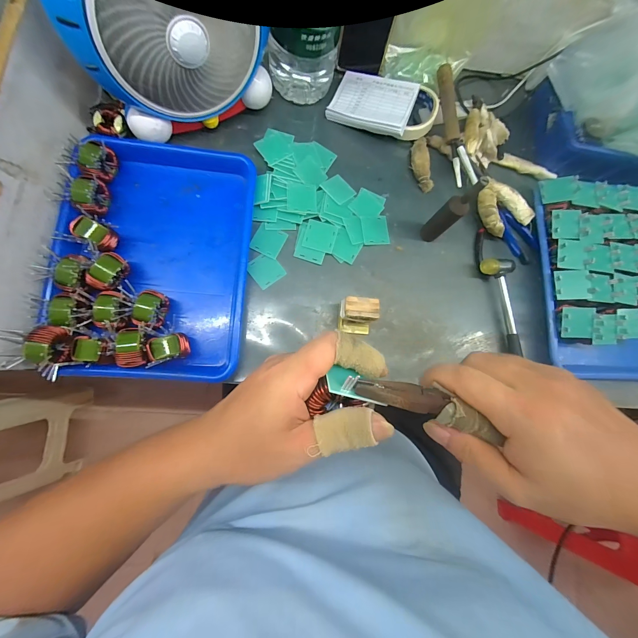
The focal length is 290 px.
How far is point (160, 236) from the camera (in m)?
0.38
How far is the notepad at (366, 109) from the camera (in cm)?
48.4
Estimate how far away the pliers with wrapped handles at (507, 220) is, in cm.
47.7
